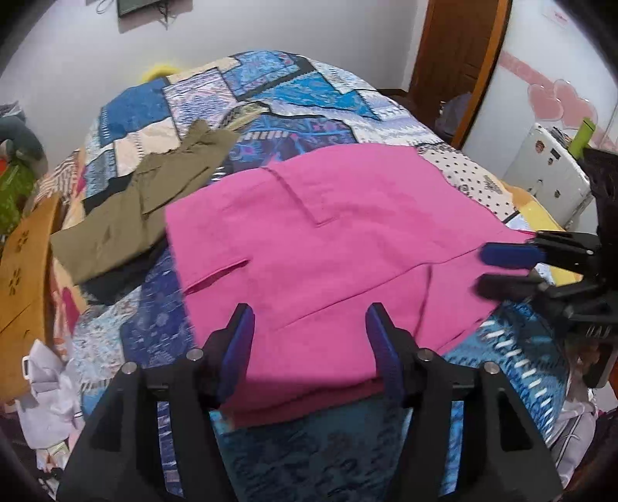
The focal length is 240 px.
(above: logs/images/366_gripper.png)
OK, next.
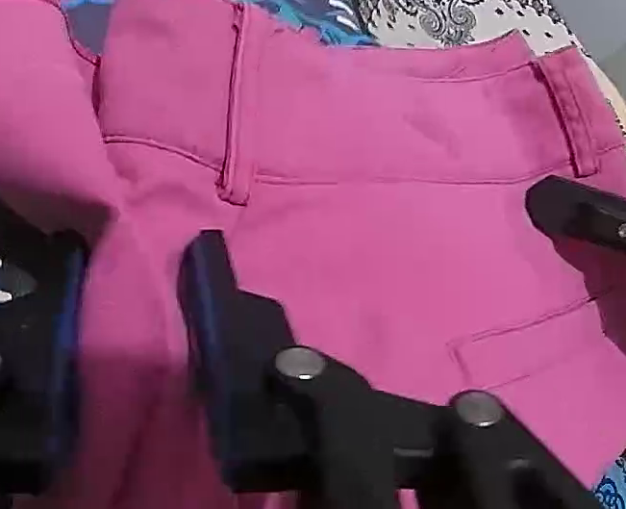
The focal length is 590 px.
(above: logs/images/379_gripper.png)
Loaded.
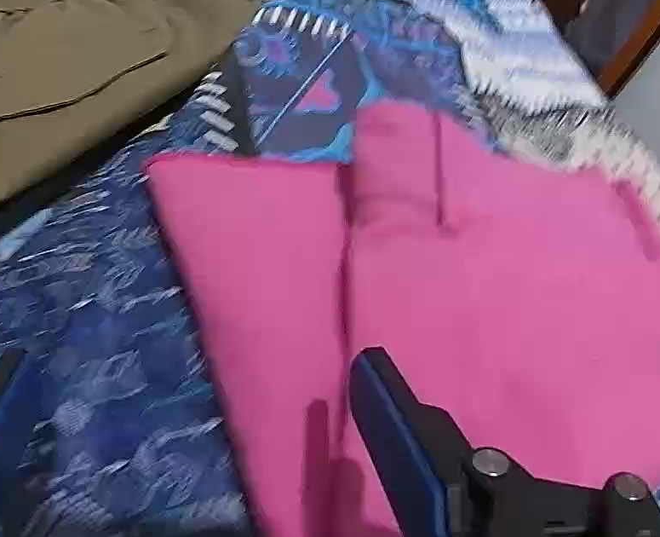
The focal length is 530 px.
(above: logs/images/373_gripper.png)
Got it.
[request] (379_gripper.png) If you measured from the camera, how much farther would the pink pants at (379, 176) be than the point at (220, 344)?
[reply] That's about 3.3 inches.
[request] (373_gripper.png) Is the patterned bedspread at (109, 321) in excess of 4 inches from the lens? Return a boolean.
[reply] True
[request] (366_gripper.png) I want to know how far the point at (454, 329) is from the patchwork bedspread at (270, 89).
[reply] Best guess: 24.9 inches.
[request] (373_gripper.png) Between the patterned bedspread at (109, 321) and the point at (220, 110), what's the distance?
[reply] Close to 4.5 inches.
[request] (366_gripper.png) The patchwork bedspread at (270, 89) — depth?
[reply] Maybe 20.0 inches.
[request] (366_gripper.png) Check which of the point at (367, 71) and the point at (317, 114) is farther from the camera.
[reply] The point at (367, 71), by depth.
